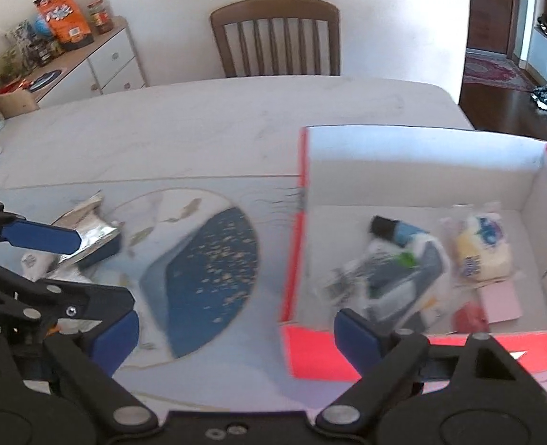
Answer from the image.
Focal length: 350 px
How much farther from the viewer is point x=63, y=23 than point x=280, y=373? Measure in cm. 68.5 centimetres
Where along the depth axis is point x=493, y=352, counting from the camera? Measure in cm. 7.3 centimetres
Find which of point x=268, y=41 and point x=3, y=193 lies farther from the camera. point x=268, y=41
